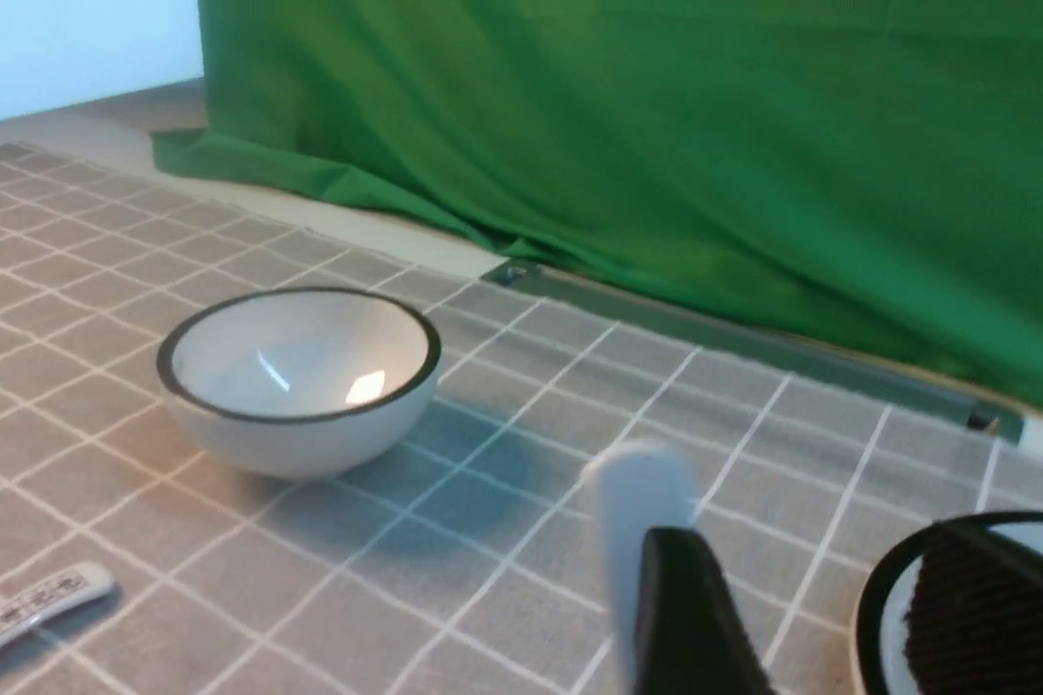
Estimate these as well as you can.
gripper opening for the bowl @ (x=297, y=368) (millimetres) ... 103
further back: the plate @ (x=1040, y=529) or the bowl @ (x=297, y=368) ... bowl
